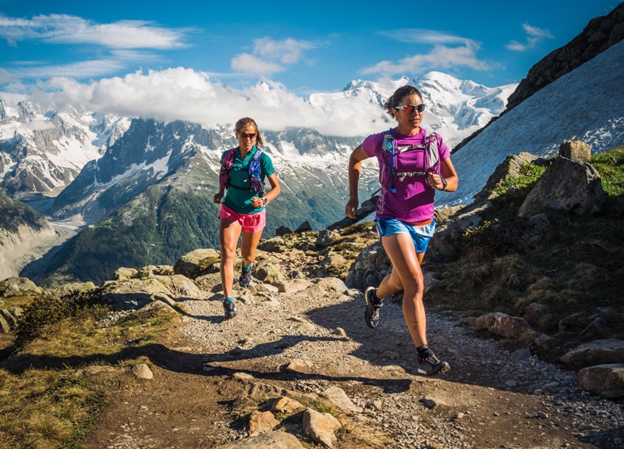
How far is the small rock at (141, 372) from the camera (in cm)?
640.2
